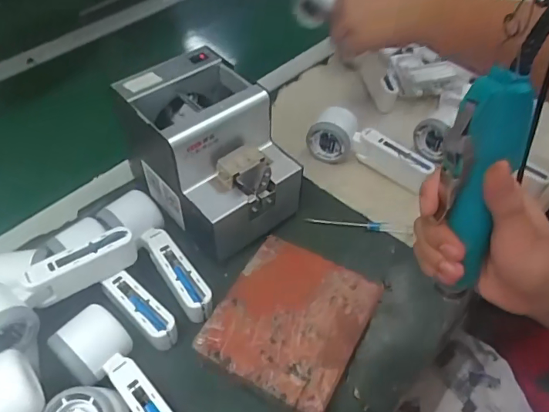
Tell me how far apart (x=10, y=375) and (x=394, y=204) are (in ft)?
1.439

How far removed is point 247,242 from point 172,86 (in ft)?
0.624

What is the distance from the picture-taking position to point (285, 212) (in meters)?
0.550

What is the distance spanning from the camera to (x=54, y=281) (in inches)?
16.64

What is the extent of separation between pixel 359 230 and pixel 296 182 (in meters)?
0.099

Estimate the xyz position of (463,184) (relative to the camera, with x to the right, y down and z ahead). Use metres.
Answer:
(0.128, -0.015, 0.317)

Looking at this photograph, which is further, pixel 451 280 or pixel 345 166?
pixel 345 166

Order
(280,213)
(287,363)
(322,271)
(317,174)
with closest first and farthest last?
(287,363)
(322,271)
(280,213)
(317,174)

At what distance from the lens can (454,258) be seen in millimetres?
338

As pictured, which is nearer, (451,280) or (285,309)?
(451,280)

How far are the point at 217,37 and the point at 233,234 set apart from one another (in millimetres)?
910

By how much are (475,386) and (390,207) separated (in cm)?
24.3

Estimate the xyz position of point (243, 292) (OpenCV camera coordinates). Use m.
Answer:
(-0.031, 0.084, 0.459)

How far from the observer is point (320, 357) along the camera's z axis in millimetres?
418

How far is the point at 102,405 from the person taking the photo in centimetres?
37.2

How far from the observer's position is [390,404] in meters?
0.426

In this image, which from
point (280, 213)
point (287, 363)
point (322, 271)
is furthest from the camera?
point (280, 213)

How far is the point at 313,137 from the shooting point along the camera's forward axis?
61.9 centimetres

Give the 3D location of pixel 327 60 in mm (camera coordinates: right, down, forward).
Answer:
(88, -242, 783)

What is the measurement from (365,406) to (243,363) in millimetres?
120

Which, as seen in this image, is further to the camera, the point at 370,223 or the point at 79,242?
the point at 370,223

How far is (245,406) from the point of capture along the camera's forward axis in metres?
0.427

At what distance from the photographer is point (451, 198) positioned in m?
0.325
